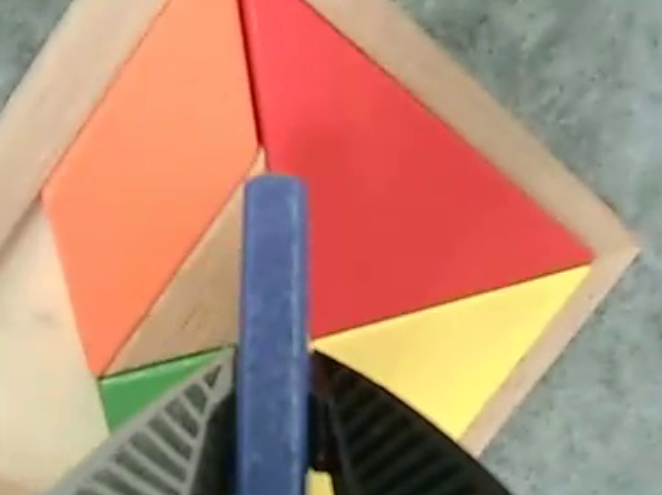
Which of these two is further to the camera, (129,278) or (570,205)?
(570,205)

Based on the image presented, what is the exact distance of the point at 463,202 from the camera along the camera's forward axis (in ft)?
0.506

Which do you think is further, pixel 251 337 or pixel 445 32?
pixel 445 32

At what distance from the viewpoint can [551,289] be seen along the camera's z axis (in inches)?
6.64

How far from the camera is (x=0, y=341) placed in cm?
13.8

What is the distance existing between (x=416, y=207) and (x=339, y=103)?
0.084 feet

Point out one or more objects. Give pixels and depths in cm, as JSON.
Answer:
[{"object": "tray", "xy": [0, 165], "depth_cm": 12.5}]

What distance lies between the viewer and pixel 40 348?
0.462 feet

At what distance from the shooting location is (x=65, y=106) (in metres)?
0.125

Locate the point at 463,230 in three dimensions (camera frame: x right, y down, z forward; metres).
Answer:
(0.026, -0.003, 0.156)

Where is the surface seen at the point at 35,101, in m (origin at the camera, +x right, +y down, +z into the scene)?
(-0.046, -0.023, 0.124)

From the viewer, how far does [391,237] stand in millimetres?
151

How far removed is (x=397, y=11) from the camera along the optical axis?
0.456ft

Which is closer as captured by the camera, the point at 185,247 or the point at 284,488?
the point at 284,488

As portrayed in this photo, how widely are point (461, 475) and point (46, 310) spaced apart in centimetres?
8.0

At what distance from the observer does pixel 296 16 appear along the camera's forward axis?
13.2cm

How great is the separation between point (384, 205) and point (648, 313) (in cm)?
8.7

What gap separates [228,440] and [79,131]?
2.16 inches
